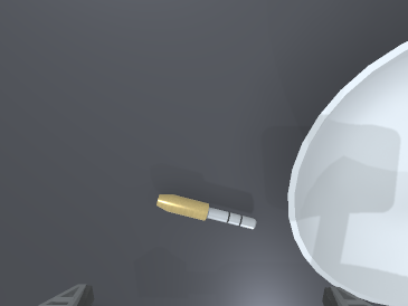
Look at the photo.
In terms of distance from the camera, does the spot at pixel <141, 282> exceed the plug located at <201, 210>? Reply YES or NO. YES
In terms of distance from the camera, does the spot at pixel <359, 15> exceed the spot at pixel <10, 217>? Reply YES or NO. NO
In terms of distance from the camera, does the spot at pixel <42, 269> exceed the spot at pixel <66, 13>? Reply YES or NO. YES
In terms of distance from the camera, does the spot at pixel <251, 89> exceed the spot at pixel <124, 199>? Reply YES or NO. NO
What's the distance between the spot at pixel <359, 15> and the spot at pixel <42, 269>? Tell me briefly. Approximately 247 mm.
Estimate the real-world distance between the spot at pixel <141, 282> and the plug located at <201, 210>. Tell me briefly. Somewhere around 82 mm.
